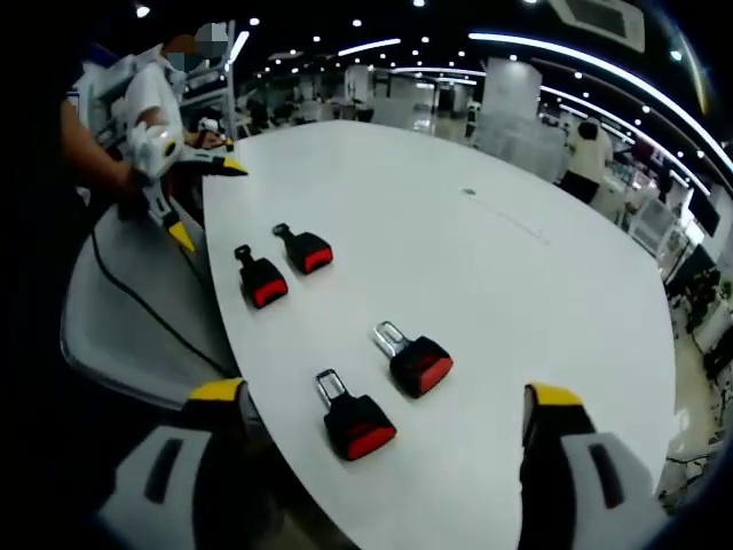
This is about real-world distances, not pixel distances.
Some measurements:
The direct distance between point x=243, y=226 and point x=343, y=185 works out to 10.3 inches.
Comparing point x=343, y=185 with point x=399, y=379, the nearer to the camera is point x=399, y=379.
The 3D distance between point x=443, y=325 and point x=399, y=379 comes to 3.5 inches.
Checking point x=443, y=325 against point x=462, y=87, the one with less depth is point x=443, y=325.
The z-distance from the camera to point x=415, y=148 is 35.4 inches.
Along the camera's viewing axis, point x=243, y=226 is 16.6 inches out.
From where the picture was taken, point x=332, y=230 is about 16.0 inches away.
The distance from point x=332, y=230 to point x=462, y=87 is 169.8 inches.
